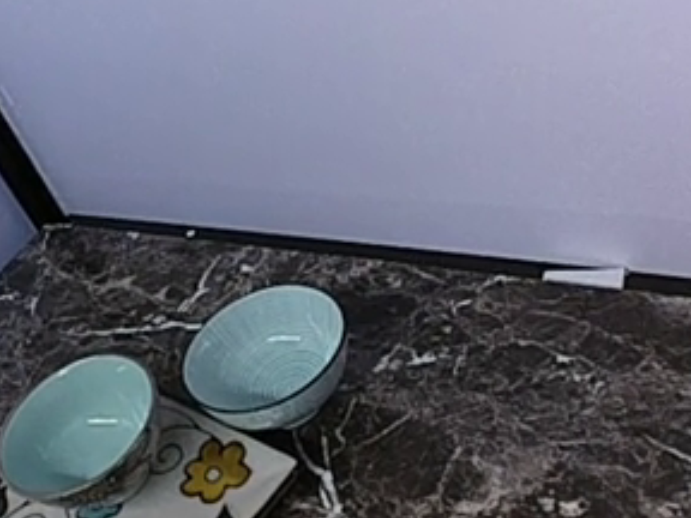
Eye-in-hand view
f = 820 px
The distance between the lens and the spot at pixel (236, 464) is 51.3cm.
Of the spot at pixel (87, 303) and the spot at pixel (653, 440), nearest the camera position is the spot at pixel (653, 440).
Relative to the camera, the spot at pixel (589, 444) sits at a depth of 45.9cm.
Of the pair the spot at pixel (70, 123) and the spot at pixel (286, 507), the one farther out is the spot at pixel (70, 123).
